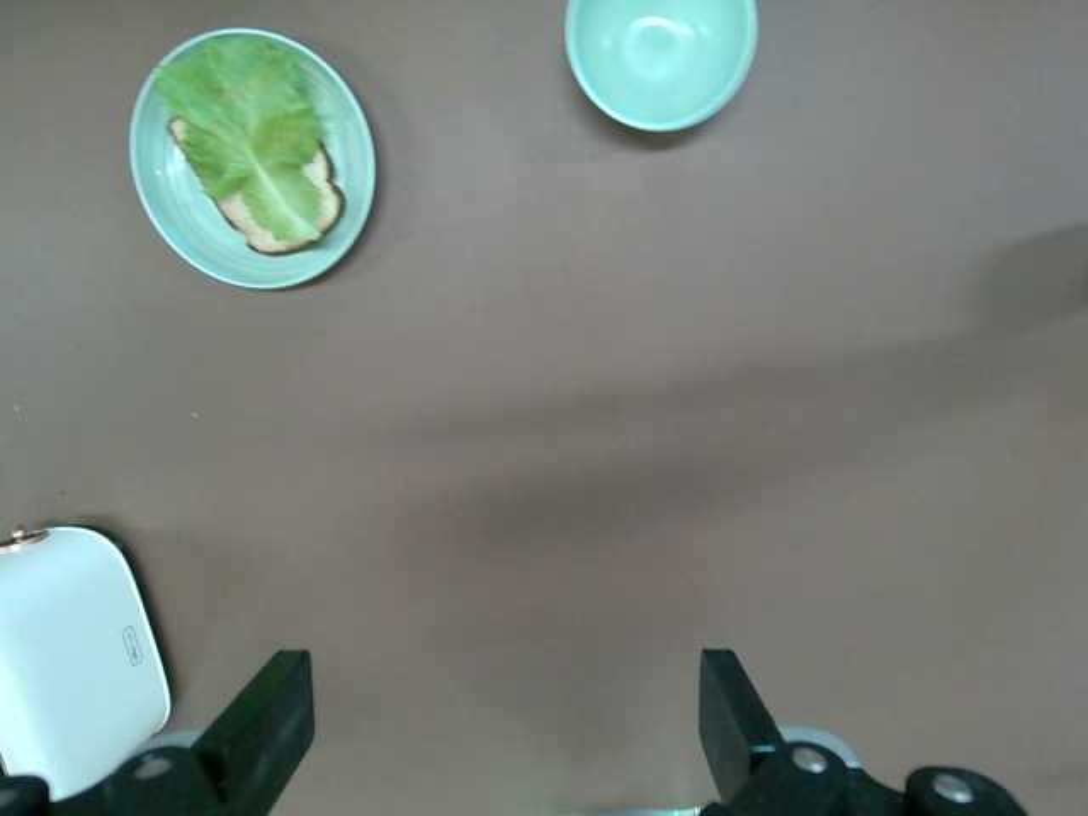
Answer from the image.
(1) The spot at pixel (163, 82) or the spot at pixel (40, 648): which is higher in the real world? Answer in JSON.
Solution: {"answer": "spot at pixel (40, 648)"}
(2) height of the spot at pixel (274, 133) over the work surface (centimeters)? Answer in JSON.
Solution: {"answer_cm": 3.1}
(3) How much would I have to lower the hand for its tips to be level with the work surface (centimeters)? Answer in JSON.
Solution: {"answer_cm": 43.2}
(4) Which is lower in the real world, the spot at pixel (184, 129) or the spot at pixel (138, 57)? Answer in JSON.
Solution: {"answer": "spot at pixel (138, 57)"}
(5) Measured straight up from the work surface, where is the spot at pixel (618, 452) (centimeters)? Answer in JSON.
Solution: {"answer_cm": 0.0}
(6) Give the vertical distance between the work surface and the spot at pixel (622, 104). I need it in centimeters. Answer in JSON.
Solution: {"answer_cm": 2.0}
